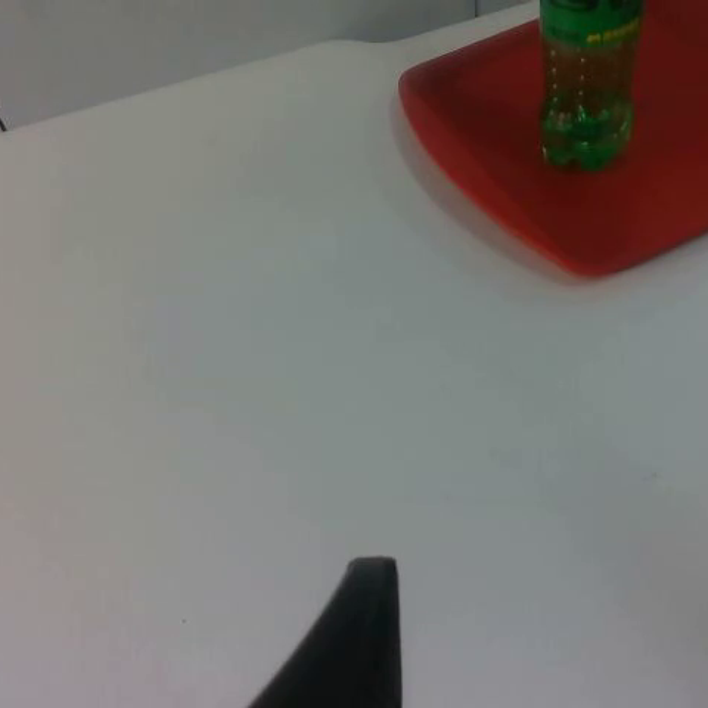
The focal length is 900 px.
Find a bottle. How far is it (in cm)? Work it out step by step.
Pixel: (587, 36)
Opposite edges: (546, 84), (631, 85)
Size in pixels = √((631 − 546)² + (85 − 84)²) = 85 px
Physical size ≈ 5.3 cm
Depth = focal length × physical size ÷ size in pixels = 900 × 5.3 ÷ 85 = 56.1 cm
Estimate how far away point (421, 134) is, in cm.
62.5
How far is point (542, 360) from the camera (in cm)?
51.3
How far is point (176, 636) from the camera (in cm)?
42.6
